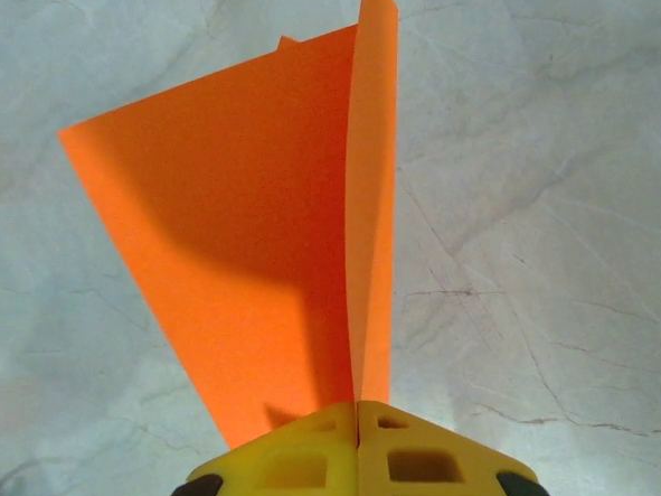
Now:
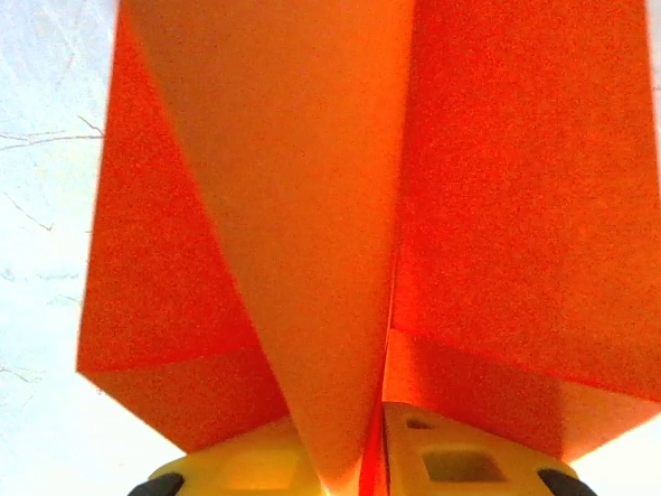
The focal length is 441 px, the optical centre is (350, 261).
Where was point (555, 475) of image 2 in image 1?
on the gripper
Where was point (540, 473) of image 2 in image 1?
on the gripper
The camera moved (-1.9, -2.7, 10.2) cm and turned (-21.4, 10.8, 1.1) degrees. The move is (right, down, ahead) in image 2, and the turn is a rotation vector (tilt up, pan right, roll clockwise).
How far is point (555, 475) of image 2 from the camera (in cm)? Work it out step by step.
In image 1: it moves with the camera, so can't triangulate
Depth by eye ≈ 6.2 cm
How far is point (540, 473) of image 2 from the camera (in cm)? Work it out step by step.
In image 1: it moves with the camera, so can't triangulate
Depth by eye ≈ 6.3 cm
